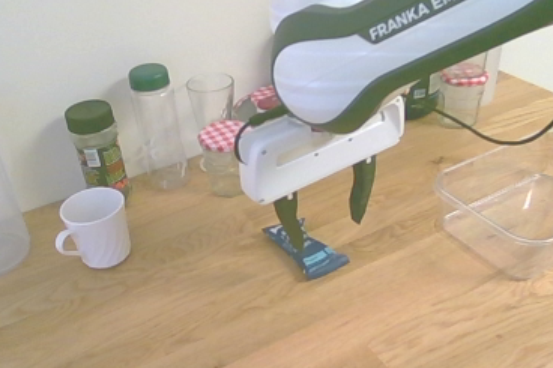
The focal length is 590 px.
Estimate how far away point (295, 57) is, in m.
0.432
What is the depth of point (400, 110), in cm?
65.0
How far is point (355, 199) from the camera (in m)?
0.718
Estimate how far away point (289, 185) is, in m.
0.629
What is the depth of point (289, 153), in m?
0.611
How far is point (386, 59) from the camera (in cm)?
39.5
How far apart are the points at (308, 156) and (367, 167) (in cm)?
9.8
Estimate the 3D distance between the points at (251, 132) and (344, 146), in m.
0.114
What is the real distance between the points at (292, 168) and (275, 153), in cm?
3.1
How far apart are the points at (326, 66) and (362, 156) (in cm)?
25.8
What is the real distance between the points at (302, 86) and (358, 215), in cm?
31.7
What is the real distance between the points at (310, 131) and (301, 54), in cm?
18.1
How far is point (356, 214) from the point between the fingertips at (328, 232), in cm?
4.2
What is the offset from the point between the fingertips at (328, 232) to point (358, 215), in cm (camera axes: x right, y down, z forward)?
3.7, -2.0, -0.1
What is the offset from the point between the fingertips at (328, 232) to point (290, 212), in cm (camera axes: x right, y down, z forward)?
-4.9, -2.3, -6.7
